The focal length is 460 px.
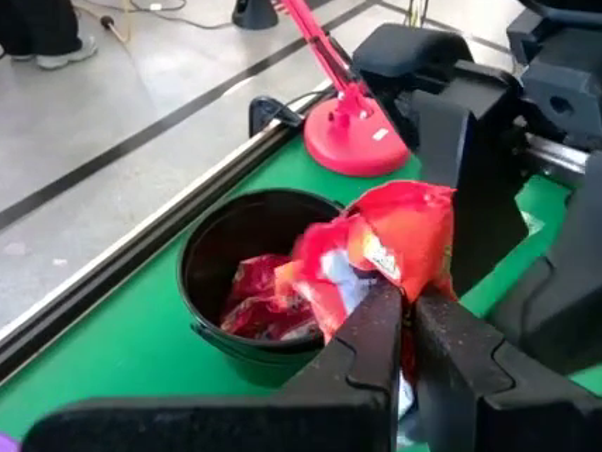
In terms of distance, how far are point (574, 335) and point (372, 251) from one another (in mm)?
51

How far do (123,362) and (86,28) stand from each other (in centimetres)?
253.5

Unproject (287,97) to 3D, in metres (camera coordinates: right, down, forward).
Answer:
(-0.055, -0.595, 2.139)

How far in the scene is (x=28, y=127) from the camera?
1960 mm

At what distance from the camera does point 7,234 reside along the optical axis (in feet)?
5.240

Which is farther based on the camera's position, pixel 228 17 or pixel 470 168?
pixel 228 17

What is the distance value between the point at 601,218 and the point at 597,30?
5.2 centimetres

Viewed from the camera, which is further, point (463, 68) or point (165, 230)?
point (165, 230)

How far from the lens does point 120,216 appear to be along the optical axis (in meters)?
1.652

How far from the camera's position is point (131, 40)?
2.436 metres

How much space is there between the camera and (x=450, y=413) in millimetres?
68

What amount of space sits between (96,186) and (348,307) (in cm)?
180.4

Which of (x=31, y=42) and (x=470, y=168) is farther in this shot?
(x=31, y=42)

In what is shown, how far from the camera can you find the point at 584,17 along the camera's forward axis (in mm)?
107

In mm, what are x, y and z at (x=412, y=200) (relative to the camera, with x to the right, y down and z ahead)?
(26, -6, 102)

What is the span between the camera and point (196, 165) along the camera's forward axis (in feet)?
5.981

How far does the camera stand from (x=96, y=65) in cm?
227.6
